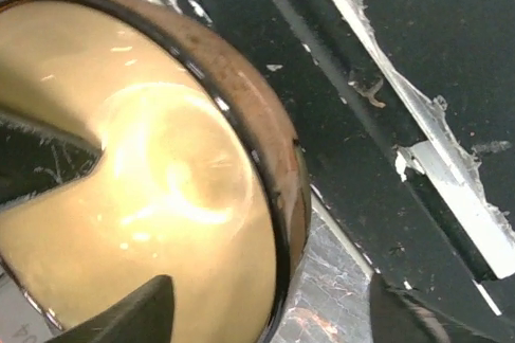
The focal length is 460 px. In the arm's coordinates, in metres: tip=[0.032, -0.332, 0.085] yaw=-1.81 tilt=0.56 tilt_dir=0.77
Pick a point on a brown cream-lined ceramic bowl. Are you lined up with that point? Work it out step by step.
Brown cream-lined ceramic bowl: at (185, 209)
Where the gripper would land: (269, 283)
Gap right in the picture ≈ -0.058 m
Gap up in the picture ≈ -0.005 m (measured in the arm's xy plane; from this camera angle, the point appears above the landing spot)
Picture right, in the arm's axes = (cos(yaw), sin(yaw)) = (cos(-1.81), sin(-1.81)) = (-0.237, -0.972)
Picture up, in the arm's axes = (-sin(yaw), cos(yaw)) = (0.972, -0.237)
Move = gap right × picture right + gap up × picture up = -0.058 × (-0.237, -0.972) + (-0.005) × (0.972, -0.237) = (0.009, 0.058) m
Goal = tip + move = (0.032, -0.332) + (0.009, 0.058) = (0.041, -0.274) m
Length of the move = √(0.009² + 0.058²) = 0.059 m
Lined up (within 0.02 m)? 0.059 ≥ 0.02, so no
